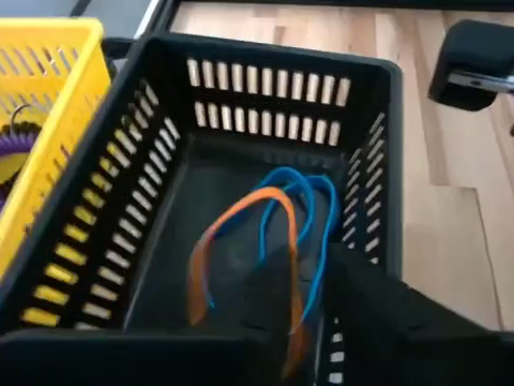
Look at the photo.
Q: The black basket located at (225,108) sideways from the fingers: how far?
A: Left by 4.0 cm
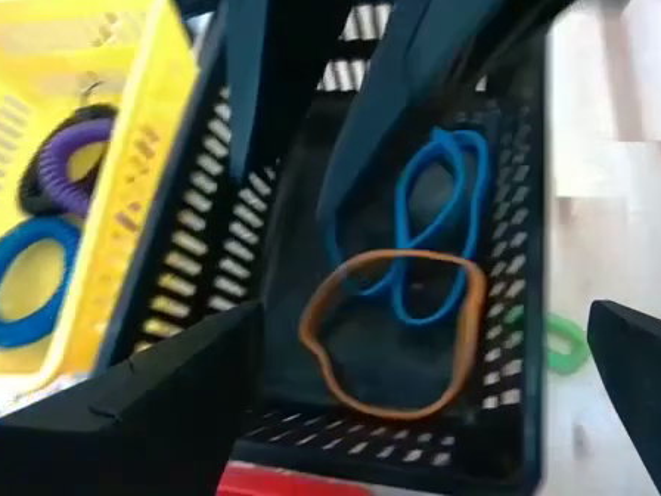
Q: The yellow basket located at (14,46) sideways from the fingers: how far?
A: Left by 17.5 cm
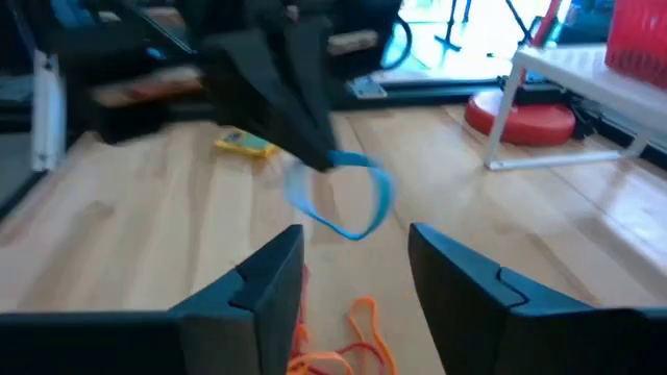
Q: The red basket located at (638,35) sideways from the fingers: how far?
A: Right by 21.9 cm
